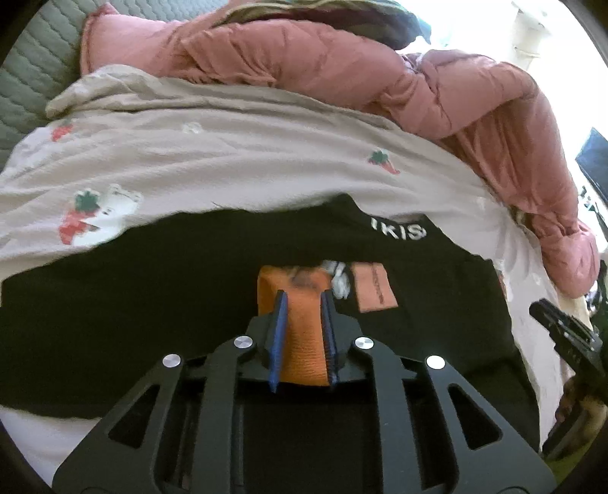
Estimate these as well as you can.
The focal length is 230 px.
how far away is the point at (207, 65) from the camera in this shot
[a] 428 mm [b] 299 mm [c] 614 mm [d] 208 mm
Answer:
b
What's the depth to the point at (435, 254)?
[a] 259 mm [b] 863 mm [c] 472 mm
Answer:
a
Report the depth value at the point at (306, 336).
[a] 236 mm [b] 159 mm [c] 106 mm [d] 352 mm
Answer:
c
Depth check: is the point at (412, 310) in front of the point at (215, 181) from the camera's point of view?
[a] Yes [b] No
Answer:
a
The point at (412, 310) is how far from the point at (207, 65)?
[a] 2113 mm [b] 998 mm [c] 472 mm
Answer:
c
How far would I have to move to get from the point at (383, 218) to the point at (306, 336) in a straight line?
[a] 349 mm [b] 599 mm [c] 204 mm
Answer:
c
